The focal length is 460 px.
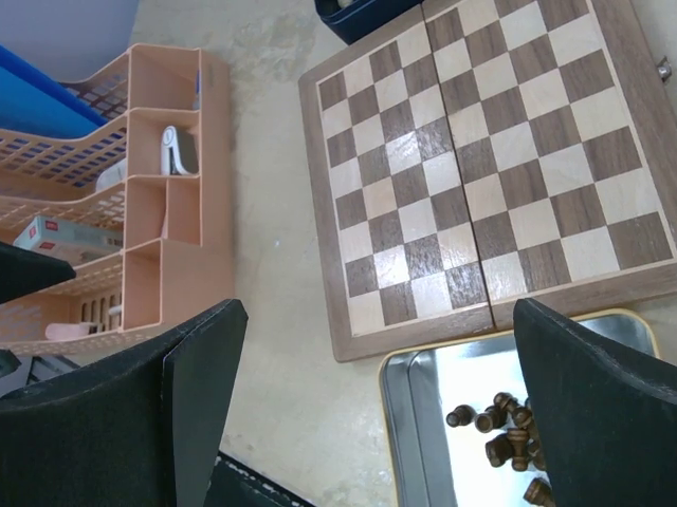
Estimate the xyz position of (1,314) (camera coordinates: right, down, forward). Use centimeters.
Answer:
(-42.2, 7.7, 61.5)

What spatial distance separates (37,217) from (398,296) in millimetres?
434

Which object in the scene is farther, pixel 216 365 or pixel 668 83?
pixel 668 83

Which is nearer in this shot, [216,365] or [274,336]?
[216,365]

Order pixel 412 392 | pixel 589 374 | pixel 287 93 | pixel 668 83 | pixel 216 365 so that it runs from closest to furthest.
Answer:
1. pixel 589 374
2. pixel 216 365
3. pixel 668 83
4. pixel 412 392
5. pixel 287 93

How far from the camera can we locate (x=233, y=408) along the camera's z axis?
49.2 cm

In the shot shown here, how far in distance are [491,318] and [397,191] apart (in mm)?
131

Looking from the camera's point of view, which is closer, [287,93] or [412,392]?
[412,392]

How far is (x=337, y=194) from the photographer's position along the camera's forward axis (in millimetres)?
420

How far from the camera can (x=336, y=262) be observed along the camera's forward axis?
16.07 inches

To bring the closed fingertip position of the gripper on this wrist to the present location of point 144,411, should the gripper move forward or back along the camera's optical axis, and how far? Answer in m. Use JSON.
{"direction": "back", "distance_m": 0.059}

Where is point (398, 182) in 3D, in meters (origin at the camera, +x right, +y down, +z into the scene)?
(0.051, -0.060, 0.382)

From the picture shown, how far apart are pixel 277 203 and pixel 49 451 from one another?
17.34 inches

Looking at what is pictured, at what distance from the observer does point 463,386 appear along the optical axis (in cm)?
34.5

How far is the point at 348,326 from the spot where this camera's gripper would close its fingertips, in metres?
0.245

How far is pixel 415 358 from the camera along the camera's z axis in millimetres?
368

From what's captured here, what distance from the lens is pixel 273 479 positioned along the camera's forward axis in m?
0.445

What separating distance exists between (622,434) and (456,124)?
1.037 ft

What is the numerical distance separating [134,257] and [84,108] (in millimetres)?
220

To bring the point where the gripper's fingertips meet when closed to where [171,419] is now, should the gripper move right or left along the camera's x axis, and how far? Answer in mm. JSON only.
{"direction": "left", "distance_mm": 48}

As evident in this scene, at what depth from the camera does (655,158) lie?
0.891ft

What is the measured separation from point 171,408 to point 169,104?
0.542 m

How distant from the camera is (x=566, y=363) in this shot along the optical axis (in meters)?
0.101

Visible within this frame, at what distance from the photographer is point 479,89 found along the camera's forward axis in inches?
13.84

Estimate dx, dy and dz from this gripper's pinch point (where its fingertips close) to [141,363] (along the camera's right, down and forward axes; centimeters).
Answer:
(-5.1, 0.4, -5.6)

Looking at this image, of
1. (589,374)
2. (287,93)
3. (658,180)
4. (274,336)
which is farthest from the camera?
(287,93)

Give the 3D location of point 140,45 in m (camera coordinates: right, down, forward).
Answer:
(-0.223, -0.235, 0.544)
